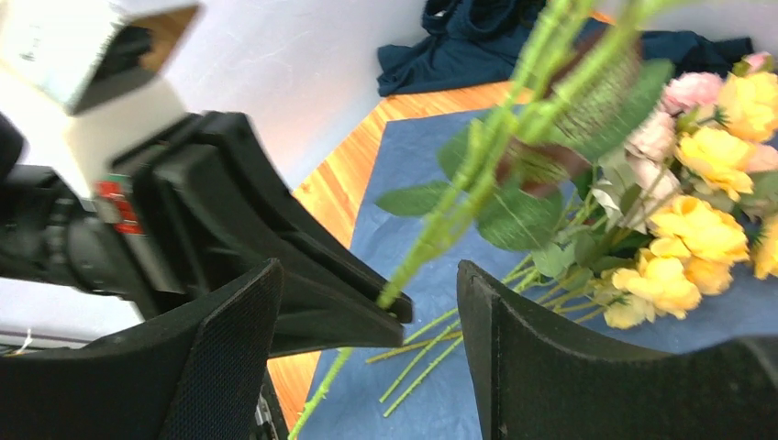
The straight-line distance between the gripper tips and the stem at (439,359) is 0.36 meters.
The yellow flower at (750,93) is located 0.35 meters from the end effector's fingertips.
